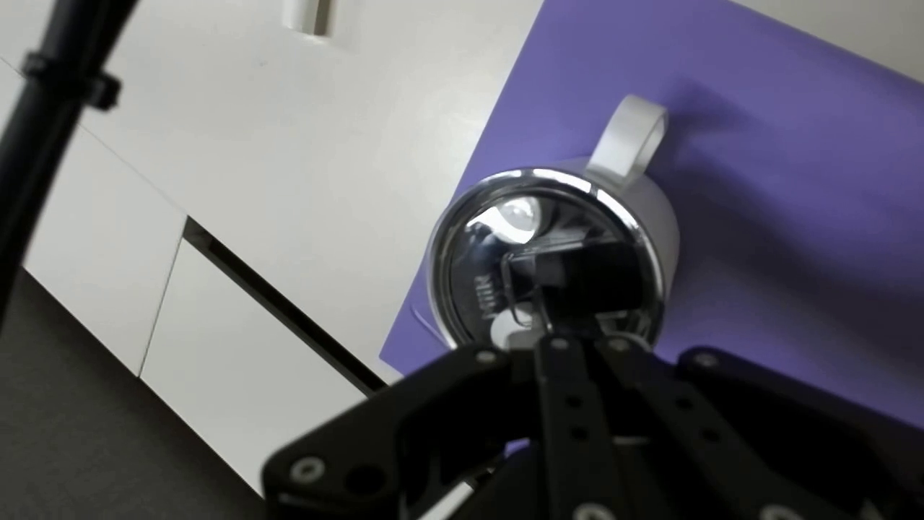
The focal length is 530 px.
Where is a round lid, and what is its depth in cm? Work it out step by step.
Position in the image: (543, 257)
Edges: (429, 260), (655, 254)
Size in pixels = √((655 - 429)² + (260 - 254)²) = 226 px
Physical size ≈ 8.2 cm
Depth = focal length · physical size / size in pixels = 530 · 8.2 / 226 = 19.2 cm
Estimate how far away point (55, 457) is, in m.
0.415
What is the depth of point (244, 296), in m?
0.397
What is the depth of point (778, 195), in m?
0.239
